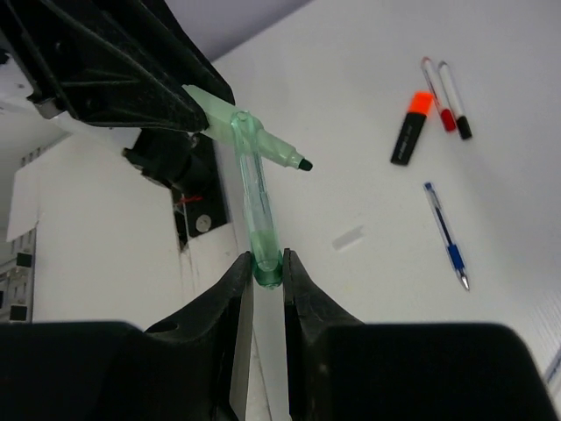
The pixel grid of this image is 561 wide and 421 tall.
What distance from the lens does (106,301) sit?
2.034 feet

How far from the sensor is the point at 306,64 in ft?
1.97

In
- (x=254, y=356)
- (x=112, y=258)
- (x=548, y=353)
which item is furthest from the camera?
(x=112, y=258)

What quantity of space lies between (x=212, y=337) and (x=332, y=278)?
40.7 cm

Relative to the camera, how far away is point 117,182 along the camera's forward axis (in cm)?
71.8

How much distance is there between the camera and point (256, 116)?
2.000ft

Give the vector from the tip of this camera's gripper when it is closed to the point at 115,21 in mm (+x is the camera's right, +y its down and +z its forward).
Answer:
(-73, -109, 12)

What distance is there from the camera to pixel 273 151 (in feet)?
0.55

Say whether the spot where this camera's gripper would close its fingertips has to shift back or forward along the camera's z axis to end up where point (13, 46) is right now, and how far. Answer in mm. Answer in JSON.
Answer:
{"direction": "forward", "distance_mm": 23}

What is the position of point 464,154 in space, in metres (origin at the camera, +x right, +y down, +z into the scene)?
(0.231, -0.074, 0.437)

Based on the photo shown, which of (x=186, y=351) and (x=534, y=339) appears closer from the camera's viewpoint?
(x=186, y=351)

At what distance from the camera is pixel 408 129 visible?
466 millimetres

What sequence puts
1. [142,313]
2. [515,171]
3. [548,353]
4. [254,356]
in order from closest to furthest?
[548,353]
[515,171]
[254,356]
[142,313]

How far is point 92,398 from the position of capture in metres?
0.03

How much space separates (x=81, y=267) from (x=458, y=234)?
2.200ft

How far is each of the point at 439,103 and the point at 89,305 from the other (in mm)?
675

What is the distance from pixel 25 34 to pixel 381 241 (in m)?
0.40

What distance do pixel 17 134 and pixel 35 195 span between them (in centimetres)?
16.2

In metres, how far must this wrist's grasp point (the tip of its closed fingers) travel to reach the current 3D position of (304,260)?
0.34

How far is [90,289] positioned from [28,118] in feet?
1.57

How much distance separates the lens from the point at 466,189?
0.42 meters

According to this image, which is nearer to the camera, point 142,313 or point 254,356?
point 254,356

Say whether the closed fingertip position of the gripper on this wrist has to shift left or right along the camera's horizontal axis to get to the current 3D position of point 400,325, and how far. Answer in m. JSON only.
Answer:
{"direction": "right", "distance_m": 0.017}

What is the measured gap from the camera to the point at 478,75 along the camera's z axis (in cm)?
46.2

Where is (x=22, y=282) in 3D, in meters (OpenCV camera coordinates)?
(-0.559, 0.150, 0.737)

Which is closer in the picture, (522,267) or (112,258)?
(522,267)

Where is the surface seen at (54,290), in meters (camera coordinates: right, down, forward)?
(-0.459, 0.157, 0.693)
